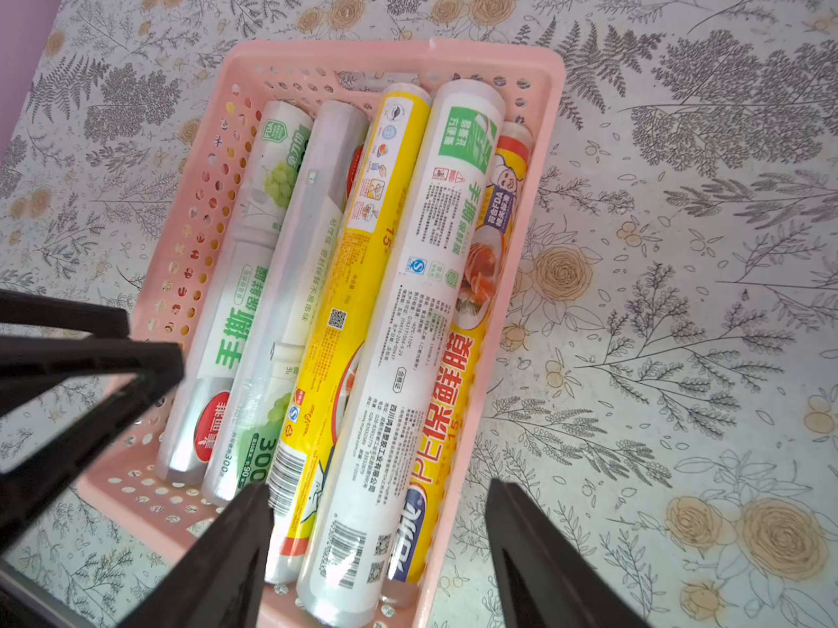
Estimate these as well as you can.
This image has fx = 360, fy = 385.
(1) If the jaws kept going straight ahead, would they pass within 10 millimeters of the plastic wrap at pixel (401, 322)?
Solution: no
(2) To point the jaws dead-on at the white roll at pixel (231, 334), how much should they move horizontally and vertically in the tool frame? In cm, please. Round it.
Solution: 12 centimeters left, 6 centimeters down
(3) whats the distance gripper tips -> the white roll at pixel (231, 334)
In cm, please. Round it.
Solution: approximately 24 centimeters
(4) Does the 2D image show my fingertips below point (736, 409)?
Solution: yes
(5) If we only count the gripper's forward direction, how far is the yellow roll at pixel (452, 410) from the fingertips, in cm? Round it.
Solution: approximately 12 centimeters
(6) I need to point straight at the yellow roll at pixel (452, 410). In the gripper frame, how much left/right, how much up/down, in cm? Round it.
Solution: 5 centimeters right, 7 centimeters down
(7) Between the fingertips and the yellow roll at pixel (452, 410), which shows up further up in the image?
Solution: the yellow roll at pixel (452, 410)
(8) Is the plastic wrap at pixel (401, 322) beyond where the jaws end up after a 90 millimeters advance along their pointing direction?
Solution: yes
